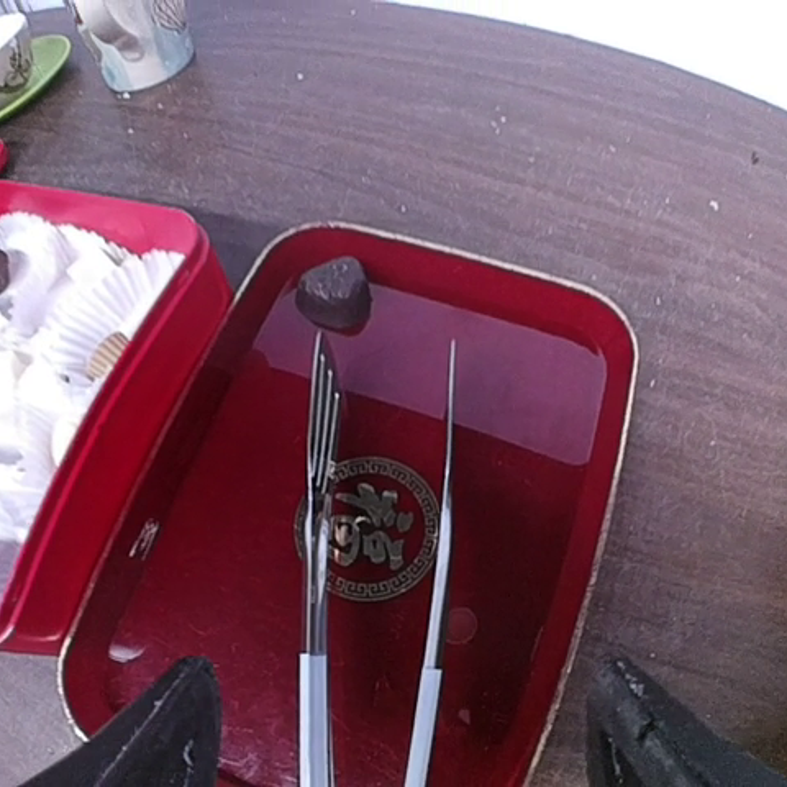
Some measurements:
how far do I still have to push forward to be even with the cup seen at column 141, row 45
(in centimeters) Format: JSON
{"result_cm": 32.5}
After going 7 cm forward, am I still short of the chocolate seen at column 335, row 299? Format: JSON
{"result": true}
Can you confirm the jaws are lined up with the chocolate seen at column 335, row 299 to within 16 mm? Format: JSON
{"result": false}
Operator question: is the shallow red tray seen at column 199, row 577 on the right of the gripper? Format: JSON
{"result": false}
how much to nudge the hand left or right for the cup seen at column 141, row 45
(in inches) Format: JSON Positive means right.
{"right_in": -7.1}
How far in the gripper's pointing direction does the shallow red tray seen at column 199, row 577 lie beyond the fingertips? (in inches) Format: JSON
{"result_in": 3.5}
